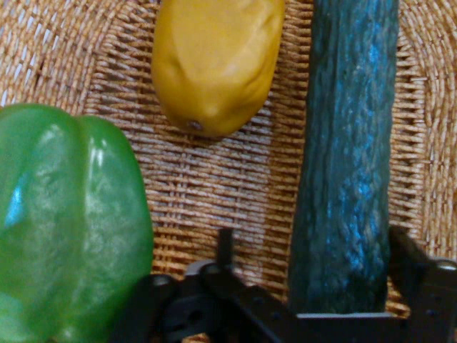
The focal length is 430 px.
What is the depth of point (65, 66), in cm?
21.6
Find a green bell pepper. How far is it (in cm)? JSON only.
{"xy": [67, 221], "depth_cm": 14.0}
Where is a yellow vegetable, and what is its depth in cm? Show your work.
Position in the image: (213, 61)
Edge pixels: (151, 68), (274, 68)
Apparent size = 274 - 151 = 123 px
True size ≈ 5.0 cm
Depth = focal length × true size / apparent size = 430 × 5.0 / 123 = 17.5 cm
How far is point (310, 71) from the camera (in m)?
0.189
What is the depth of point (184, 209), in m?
0.211
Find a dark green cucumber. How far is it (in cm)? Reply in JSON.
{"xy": [349, 164], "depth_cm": 16.8}
